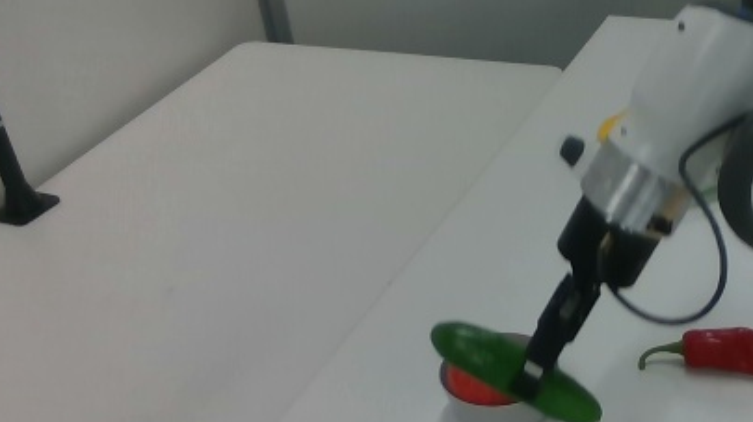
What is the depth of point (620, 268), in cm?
90.6
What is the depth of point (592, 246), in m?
0.900
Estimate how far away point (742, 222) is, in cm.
79.8
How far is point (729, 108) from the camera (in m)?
0.847
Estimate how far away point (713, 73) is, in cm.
83.2
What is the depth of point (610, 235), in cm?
92.0
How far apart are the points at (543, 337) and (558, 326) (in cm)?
1.8
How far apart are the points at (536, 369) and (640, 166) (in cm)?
19.4
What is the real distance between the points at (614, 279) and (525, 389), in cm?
12.3
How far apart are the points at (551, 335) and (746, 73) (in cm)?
25.1
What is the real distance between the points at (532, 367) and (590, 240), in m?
0.121
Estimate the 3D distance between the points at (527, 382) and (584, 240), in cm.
13.3
